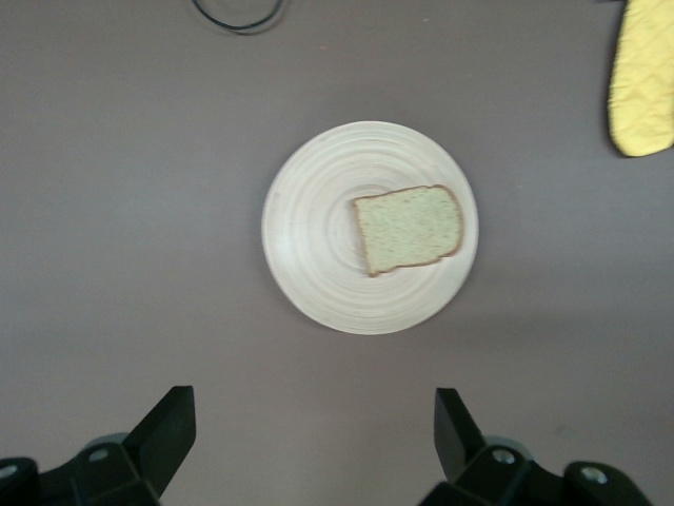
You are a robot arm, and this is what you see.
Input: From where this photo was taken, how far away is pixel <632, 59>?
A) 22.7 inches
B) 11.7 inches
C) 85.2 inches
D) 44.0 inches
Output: A) 22.7 inches
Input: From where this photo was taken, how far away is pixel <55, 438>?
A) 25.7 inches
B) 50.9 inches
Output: A) 25.7 inches
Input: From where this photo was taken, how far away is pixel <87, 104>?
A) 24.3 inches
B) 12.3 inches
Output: A) 24.3 inches
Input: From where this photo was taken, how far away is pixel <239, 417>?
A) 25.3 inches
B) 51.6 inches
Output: A) 25.3 inches
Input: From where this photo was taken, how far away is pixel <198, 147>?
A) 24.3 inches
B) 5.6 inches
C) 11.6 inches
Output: A) 24.3 inches
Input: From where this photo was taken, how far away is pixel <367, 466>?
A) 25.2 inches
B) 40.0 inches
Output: A) 25.2 inches
